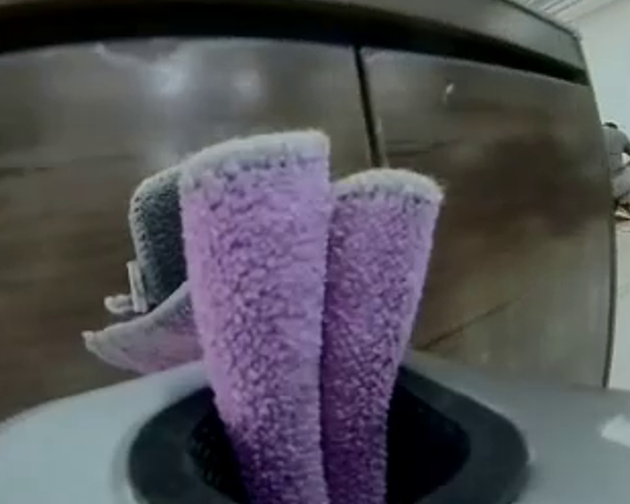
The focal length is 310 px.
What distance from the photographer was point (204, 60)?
0.131 metres

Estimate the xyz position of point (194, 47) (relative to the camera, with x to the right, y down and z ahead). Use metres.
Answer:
(-0.062, -0.102, 0.128)

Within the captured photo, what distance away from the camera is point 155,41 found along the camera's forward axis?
0.120m

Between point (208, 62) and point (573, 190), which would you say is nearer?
point (208, 62)

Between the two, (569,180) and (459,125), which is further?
(569,180)

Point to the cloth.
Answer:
(300, 333)

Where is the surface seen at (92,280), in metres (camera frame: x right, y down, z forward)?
(-0.101, 0.016, 0.124)

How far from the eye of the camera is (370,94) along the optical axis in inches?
6.77

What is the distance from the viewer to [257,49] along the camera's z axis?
0.141 metres

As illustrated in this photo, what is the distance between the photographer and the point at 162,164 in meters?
0.130

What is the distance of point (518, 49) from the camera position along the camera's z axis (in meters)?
0.230

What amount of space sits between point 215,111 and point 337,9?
0.104 meters

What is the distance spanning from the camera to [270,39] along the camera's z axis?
0.145 m

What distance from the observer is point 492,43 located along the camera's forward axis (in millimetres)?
214

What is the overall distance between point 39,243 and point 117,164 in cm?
5.2

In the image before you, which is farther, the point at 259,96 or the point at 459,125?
the point at 459,125

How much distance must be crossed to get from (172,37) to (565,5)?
502.1cm

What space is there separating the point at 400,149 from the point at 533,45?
0.760 ft
